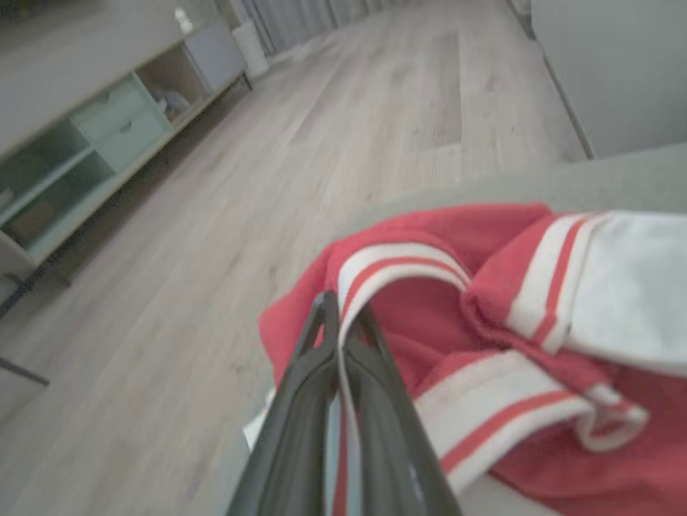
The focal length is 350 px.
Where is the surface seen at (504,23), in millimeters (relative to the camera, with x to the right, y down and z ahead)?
(788, -1147, 1722)

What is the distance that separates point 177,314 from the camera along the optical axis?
38.90 inches

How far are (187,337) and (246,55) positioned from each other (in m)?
2.641

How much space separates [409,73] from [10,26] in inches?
74.00

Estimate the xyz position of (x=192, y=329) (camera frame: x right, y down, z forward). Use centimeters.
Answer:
(-40.1, 19.0, 91.7)

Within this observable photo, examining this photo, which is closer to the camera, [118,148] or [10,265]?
[10,265]

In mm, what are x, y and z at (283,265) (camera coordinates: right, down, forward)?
(-168, 21, 970)

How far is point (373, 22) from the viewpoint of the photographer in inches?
109.96

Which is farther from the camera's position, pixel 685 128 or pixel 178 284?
pixel 178 284

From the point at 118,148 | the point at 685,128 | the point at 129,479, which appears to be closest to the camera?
the point at 685,128

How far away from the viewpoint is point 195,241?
4.143 feet

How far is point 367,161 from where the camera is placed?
3.965 ft

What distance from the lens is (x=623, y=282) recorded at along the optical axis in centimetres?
13.3

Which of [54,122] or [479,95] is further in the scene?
[54,122]

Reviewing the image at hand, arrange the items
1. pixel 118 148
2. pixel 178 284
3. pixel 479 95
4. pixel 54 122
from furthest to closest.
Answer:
pixel 118 148
pixel 54 122
pixel 479 95
pixel 178 284

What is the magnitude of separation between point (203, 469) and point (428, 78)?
1621 millimetres

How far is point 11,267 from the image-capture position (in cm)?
132.1

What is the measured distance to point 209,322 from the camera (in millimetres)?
911

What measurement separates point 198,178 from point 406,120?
1036 mm

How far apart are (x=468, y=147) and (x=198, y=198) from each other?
1121 millimetres

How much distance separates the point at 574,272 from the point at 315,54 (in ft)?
10.111

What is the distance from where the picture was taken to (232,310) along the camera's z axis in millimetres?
913

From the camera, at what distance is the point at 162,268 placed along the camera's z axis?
1.211m
